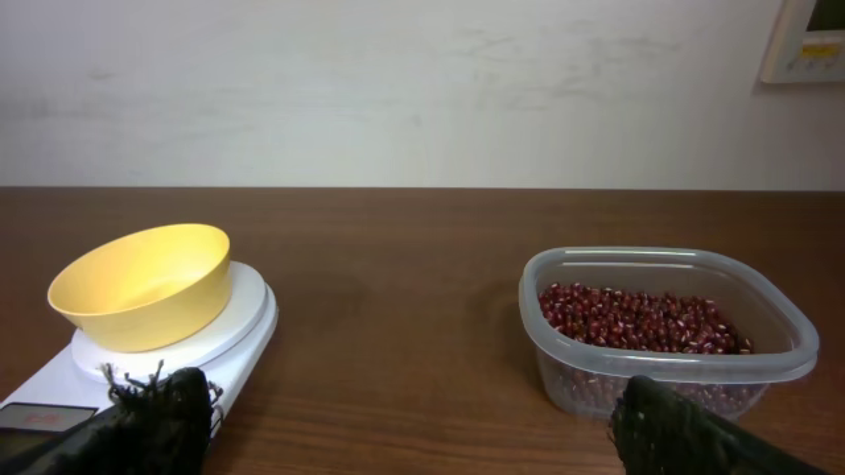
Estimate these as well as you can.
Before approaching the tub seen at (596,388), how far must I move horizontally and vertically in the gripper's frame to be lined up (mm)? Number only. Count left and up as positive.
[-105, -117]
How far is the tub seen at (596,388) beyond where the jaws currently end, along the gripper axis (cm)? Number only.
12.3
